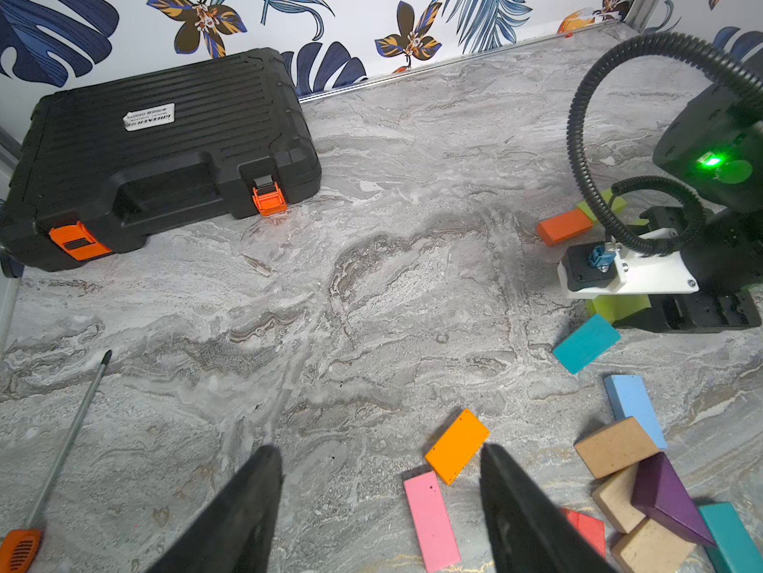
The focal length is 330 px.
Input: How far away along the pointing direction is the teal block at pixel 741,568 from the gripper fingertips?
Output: 6.4 cm
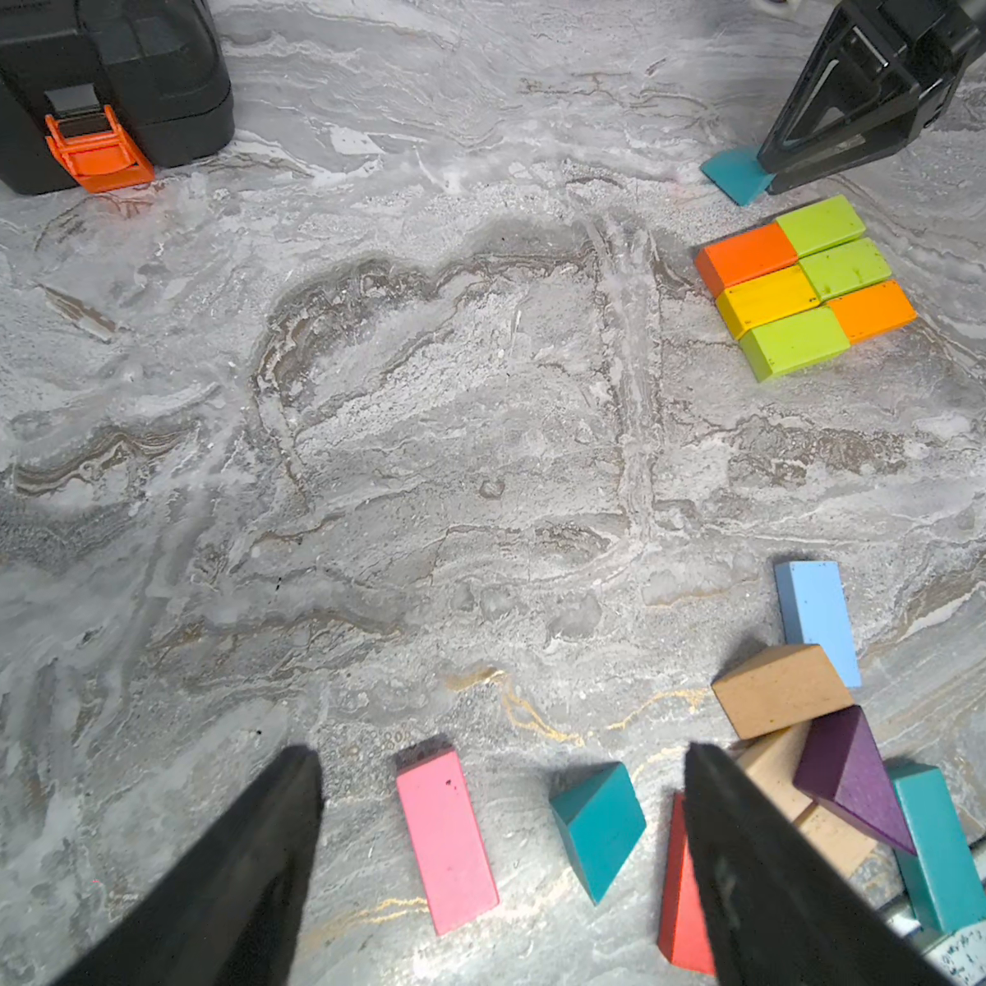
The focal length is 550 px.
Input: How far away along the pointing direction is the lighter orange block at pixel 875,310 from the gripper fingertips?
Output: 29.2 cm
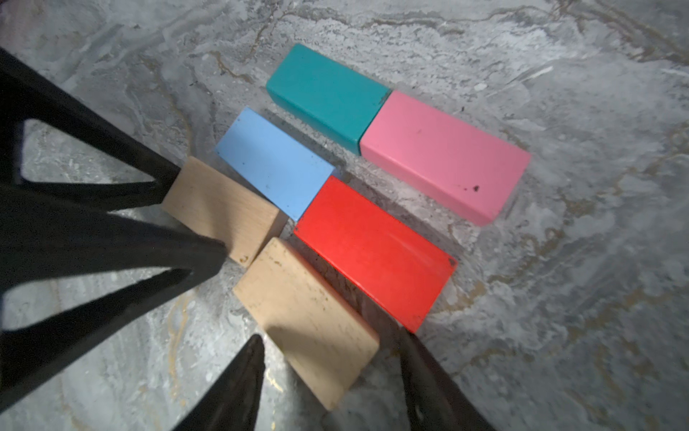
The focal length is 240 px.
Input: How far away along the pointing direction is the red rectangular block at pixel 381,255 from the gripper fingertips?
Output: 1.2 cm
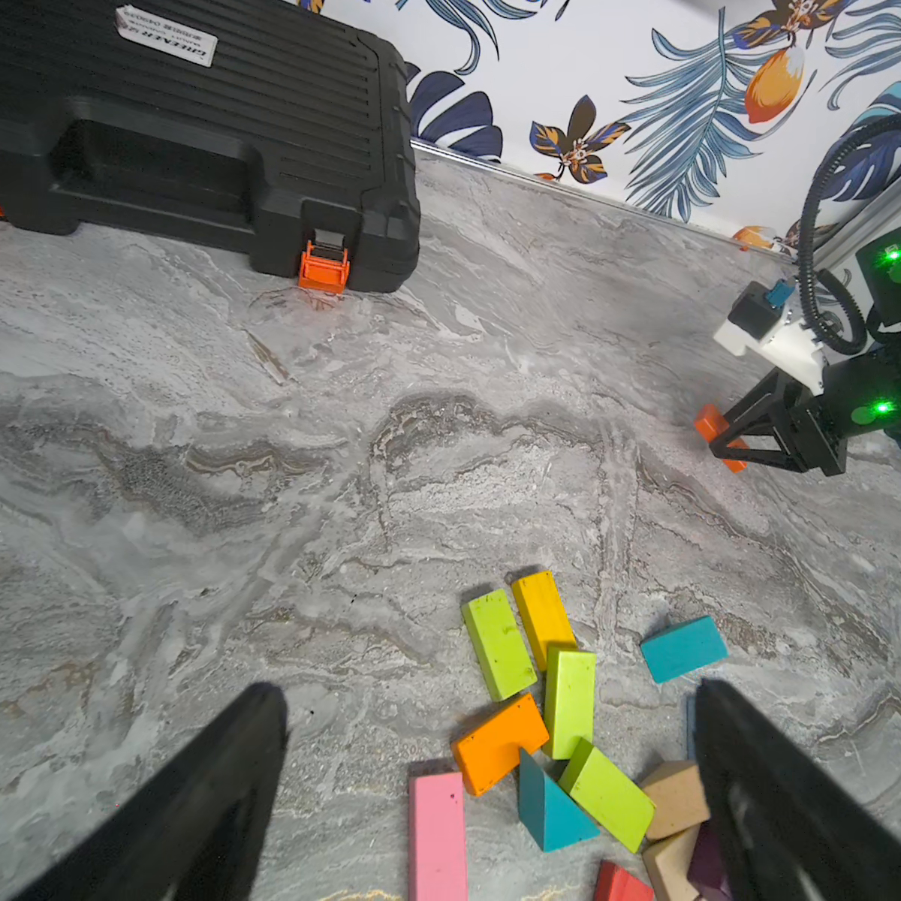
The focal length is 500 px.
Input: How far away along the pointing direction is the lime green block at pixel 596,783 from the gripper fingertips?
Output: 12.5 cm
